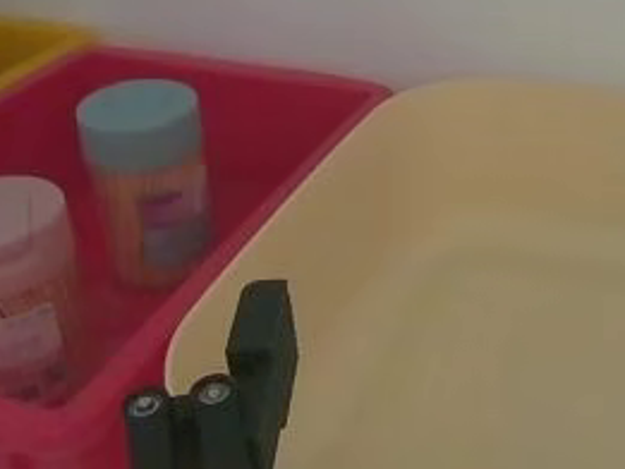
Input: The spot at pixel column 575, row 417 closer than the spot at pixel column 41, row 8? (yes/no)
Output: Yes
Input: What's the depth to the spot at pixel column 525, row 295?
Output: 40.1 centimetres
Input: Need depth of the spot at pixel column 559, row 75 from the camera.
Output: 41.9 centimetres
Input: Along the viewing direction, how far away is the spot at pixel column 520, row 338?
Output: 38.1 centimetres
